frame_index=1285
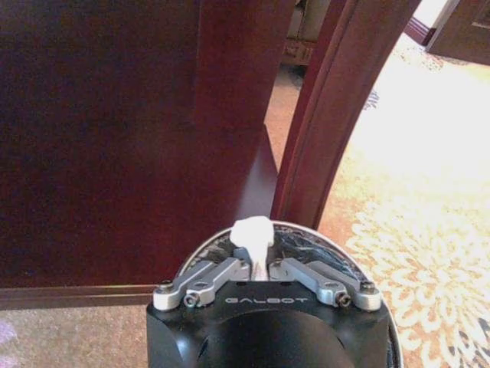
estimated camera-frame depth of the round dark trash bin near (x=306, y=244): 35.4 centimeters
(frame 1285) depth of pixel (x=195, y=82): 65.9 centimeters
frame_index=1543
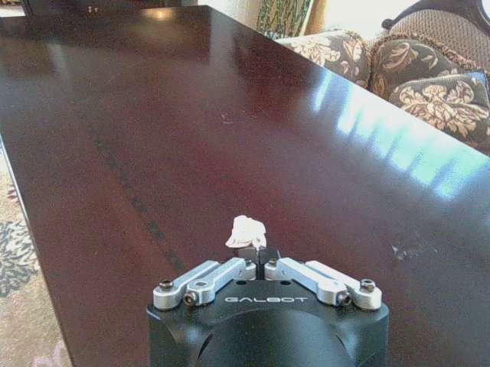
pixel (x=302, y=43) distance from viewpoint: 120.6 centimeters
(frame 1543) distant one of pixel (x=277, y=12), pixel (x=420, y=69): pixel (x=277, y=12)
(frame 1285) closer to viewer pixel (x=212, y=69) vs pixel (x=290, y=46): pixel (x=212, y=69)
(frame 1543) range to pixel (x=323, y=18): 233.7 centimeters
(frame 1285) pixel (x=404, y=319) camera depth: 57.5 centimeters
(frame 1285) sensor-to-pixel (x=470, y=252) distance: 71.7 centimeters
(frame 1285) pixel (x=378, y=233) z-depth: 71.0 centimeters
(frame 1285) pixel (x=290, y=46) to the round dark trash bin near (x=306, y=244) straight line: 86.8 centimeters
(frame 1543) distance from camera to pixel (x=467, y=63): 116.2 centimeters
